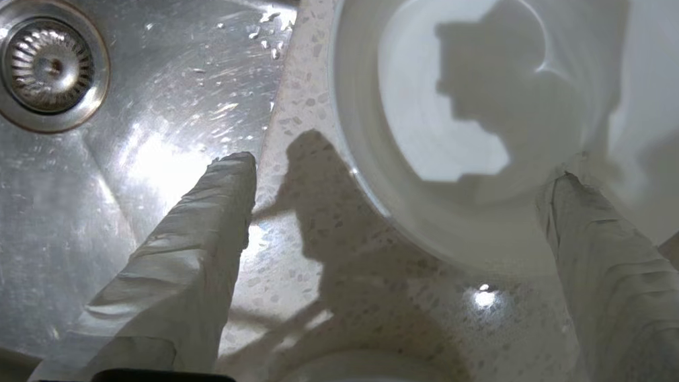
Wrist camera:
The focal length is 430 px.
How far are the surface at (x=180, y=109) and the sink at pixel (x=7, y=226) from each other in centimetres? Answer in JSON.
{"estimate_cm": 19.7}
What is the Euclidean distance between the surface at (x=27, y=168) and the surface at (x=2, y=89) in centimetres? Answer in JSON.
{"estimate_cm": 7.1}
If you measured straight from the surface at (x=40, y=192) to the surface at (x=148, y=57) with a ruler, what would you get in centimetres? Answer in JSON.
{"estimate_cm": 15.9}
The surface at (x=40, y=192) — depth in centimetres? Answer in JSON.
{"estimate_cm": 40.0}
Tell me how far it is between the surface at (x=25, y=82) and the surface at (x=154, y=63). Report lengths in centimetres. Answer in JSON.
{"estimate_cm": 11.6}
